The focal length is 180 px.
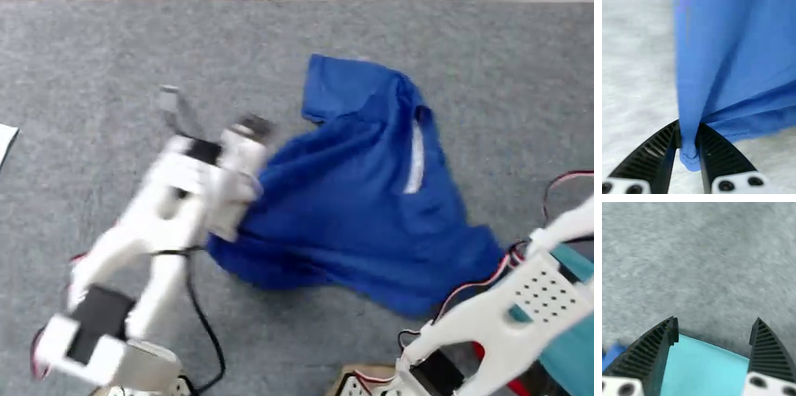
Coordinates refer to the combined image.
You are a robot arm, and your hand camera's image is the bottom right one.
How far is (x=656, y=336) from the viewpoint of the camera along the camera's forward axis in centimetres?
10.9

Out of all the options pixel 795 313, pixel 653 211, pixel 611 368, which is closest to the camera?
pixel 611 368

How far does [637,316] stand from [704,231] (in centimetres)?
13.3

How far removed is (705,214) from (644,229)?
7.5 centimetres

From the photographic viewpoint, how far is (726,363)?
0.721 feet

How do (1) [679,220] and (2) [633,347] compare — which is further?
(1) [679,220]

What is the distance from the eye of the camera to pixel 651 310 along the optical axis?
22.2cm

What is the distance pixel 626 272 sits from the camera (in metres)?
0.21

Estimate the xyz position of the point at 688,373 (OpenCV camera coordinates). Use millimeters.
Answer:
(-12, 86, 212)

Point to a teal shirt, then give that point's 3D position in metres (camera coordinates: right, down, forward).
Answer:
[703, 368], at (0.005, 0.080, 0.215)

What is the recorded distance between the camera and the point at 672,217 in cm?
21.8

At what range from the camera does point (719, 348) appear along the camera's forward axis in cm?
23.0

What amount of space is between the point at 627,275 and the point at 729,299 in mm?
128

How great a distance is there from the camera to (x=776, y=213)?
24.0 centimetres

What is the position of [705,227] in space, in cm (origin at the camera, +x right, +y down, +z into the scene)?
(0.8, -8.7, 22.5)

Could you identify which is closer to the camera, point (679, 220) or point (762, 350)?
point (762, 350)

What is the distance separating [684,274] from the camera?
8.79 inches

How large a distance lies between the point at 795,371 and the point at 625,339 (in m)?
0.19
